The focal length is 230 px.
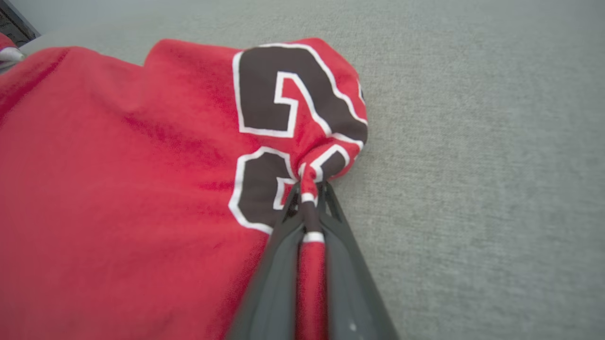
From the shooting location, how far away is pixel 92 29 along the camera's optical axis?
11.37 inches

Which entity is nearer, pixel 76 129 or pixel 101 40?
pixel 76 129

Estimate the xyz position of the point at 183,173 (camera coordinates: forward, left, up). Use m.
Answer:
(0.119, 0.061, -0.002)

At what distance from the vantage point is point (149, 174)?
4.58 inches

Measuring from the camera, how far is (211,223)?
0.331 feet

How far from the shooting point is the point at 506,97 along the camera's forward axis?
4.99 inches

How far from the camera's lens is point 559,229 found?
87 millimetres

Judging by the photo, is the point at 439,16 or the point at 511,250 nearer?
the point at 511,250

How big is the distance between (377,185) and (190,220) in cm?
8.5

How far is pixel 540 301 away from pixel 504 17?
21.5 cm

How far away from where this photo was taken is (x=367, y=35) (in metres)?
0.181

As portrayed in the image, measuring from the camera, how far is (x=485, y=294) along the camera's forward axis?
3.13 inches

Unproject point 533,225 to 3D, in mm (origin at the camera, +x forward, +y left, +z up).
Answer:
(89, -92, -22)

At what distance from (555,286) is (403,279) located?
0.172 ft

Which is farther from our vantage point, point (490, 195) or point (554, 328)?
point (490, 195)

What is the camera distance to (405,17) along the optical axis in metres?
0.194

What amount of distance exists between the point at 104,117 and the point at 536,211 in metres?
0.227
